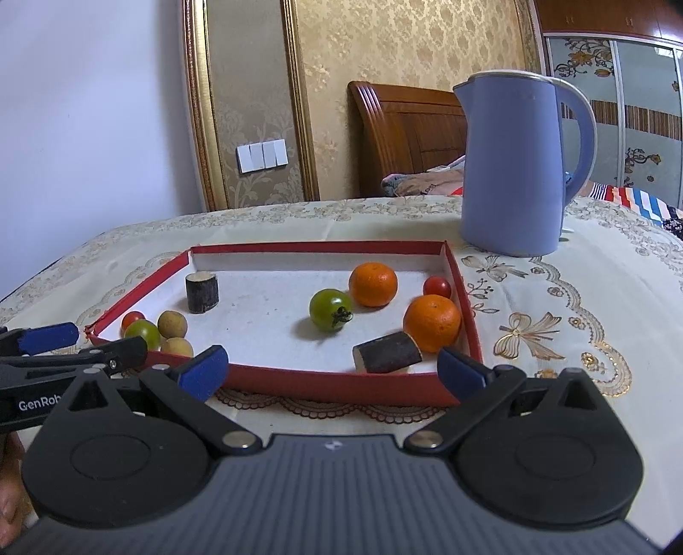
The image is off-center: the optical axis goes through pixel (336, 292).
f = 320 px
Input: Taking the camera as the origin, where is the blue kettle? Express it as x, y, z in centimetres along x right, y down, z forward.
Output: 22.0, -12.1, 31.6
